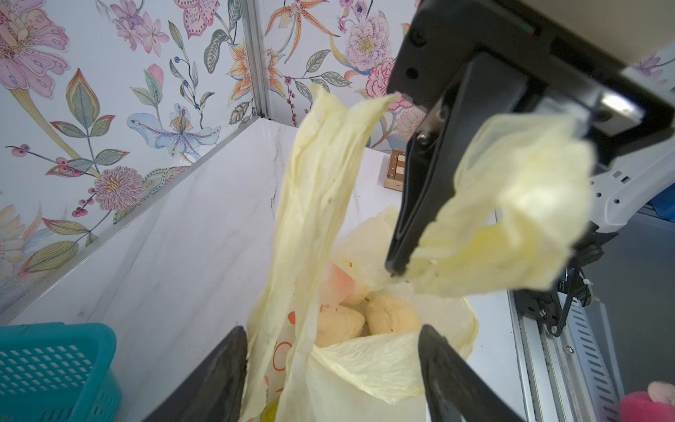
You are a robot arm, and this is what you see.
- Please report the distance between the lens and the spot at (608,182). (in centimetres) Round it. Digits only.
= 32
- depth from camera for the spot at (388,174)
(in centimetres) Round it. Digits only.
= 58
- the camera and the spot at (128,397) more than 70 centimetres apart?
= no
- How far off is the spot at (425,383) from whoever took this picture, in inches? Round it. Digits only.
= 4
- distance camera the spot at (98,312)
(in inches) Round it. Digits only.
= 14
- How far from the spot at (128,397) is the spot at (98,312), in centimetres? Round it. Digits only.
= 13
